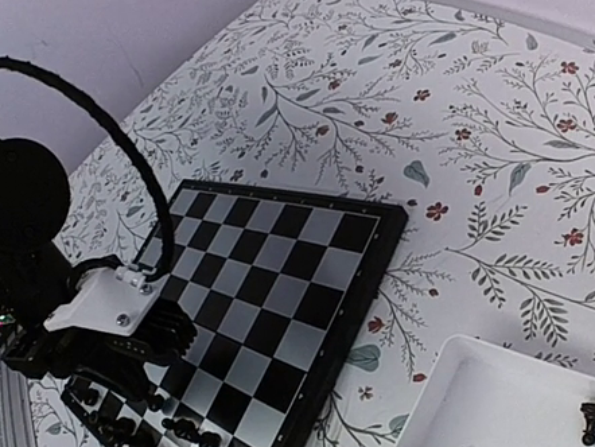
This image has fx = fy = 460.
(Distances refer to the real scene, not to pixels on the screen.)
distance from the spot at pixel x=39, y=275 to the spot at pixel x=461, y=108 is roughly 36 centimeters
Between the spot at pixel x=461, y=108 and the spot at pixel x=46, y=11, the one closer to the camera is the spot at pixel x=461, y=108.
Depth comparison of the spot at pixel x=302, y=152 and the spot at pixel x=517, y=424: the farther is the spot at pixel x=302, y=152.
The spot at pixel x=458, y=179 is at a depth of 35 centimeters.
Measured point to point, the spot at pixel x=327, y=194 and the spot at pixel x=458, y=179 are 12 centimeters apart.
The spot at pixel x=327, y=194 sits 41 centimeters from the camera.
